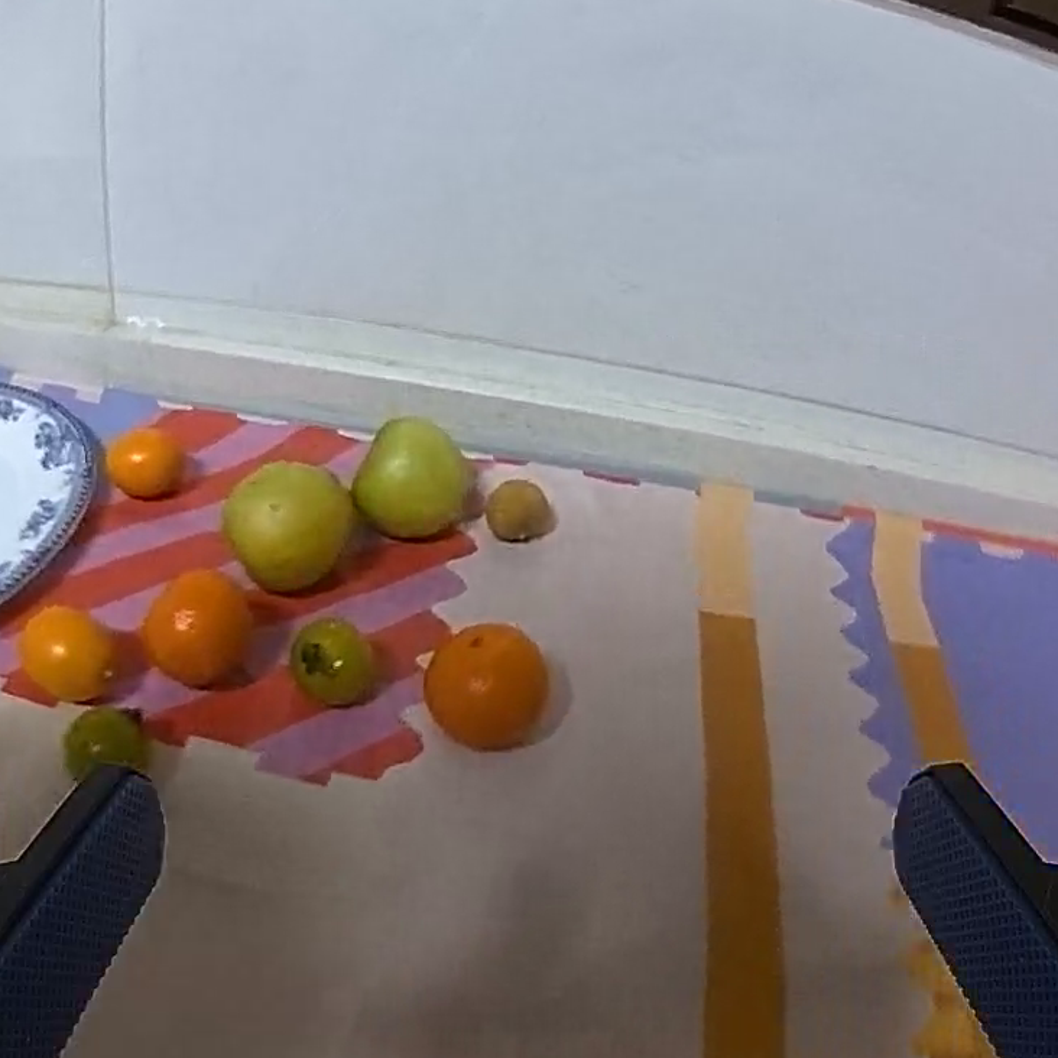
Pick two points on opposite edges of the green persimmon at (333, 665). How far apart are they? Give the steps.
True size ≈ 3.1 cm
Endpoints: (311, 622), (353, 704)
Apparent size = √((353 - 311)² + (704 - 622)²) = 92 px
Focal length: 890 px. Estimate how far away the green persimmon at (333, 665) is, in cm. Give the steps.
Distance = focal length · true size / apparent size = 890 · 3.1 / 92 = 30.0 cm
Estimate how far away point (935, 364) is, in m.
0.385
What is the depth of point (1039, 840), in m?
0.279
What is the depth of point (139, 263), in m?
0.409
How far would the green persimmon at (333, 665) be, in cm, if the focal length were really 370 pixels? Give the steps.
Distance = focal length · true size / apparent size = 370 · 3.1 / 92 = 12.5 cm
